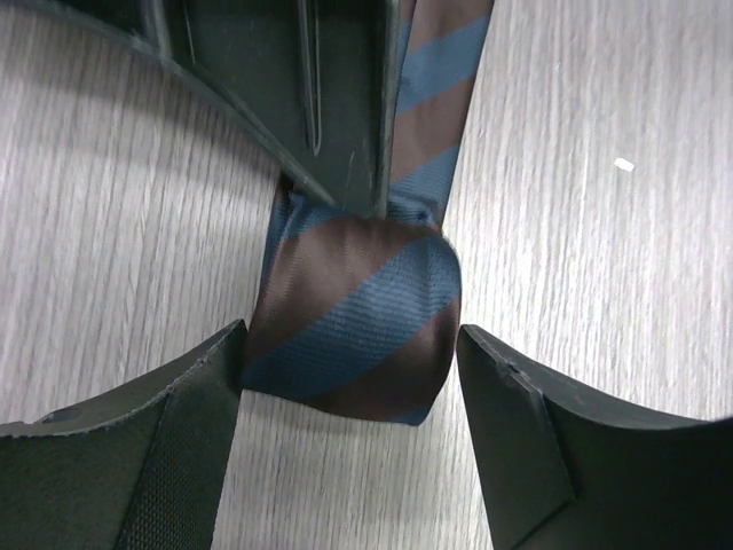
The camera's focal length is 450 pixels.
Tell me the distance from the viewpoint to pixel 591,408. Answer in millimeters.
~78 mm
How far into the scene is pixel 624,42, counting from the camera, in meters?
~0.197 m
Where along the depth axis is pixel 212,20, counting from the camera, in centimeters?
~11.6 cm
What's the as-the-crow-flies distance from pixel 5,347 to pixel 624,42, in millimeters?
~269 mm
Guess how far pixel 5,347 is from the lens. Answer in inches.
~5.6 in
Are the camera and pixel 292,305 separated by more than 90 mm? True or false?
true
